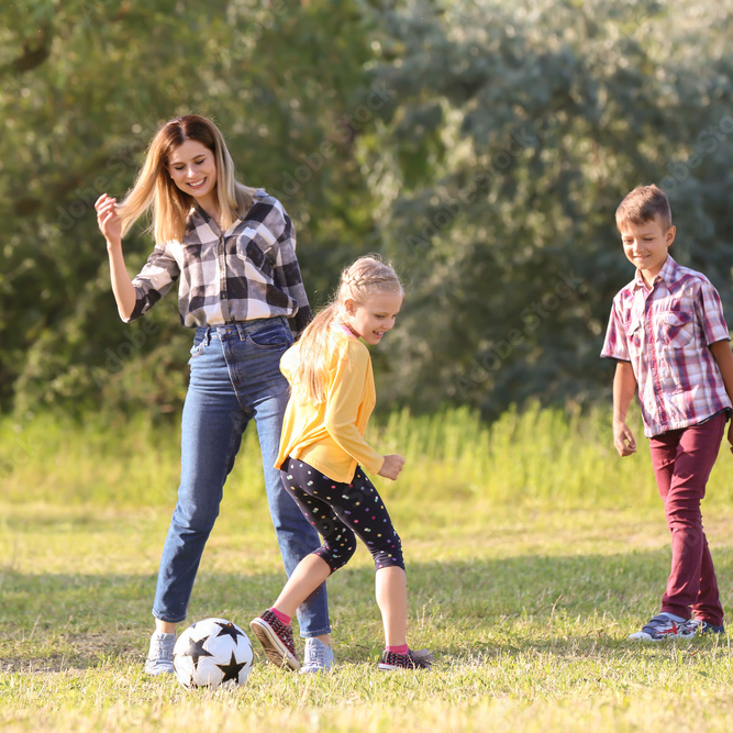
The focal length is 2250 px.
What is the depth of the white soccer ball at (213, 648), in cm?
839.1
